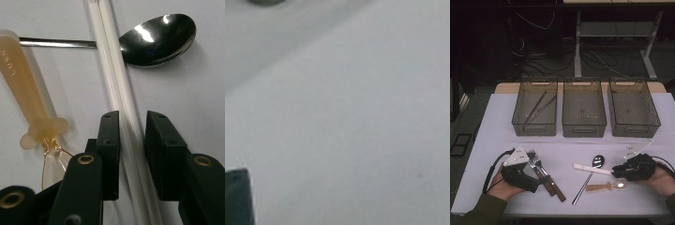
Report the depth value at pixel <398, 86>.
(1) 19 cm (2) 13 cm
(1)
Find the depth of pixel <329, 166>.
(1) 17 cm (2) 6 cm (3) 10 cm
(1)
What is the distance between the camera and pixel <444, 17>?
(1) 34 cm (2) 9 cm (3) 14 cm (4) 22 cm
(4)
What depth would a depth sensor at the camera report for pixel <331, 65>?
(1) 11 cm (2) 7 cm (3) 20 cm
(3)
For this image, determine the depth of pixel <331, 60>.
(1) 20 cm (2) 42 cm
(1)
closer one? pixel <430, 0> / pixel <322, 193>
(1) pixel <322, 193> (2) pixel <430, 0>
(1)
